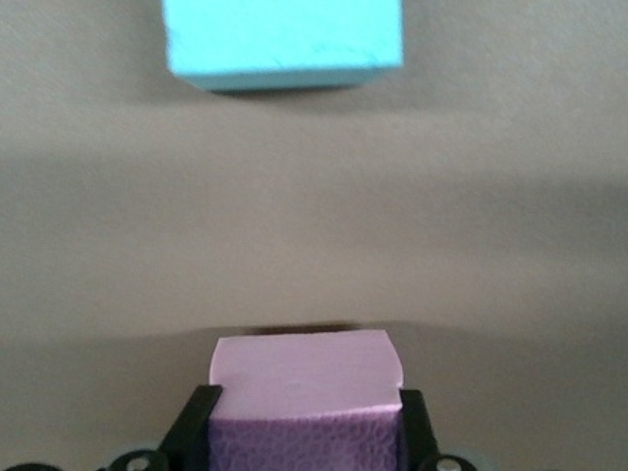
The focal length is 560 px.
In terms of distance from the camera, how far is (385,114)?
20.3cm

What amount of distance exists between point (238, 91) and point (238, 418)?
0.11 m

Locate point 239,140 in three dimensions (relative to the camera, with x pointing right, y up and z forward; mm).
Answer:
(-26, 34, 202)

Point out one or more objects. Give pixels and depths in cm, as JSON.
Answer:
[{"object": "pink block", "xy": [301, 426], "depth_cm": 13.6}]

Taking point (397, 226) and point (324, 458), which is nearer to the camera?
point (324, 458)

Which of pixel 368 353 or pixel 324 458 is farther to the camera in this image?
pixel 368 353

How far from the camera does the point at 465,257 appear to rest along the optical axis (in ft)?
0.70

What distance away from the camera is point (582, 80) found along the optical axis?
0.673ft

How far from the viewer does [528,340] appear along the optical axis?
22.3 centimetres

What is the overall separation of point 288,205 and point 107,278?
0.07 m

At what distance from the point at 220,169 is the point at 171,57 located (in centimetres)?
6.5

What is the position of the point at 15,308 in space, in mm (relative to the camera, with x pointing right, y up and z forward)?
(-108, -26, 207)

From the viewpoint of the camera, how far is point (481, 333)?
221 millimetres

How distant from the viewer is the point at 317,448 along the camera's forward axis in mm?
137

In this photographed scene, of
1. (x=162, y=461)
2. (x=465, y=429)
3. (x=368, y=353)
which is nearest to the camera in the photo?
(x=162, y=461)

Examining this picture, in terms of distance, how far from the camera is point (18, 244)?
0.20 meters

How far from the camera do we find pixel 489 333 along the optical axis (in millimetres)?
221

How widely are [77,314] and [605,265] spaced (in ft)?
0.67
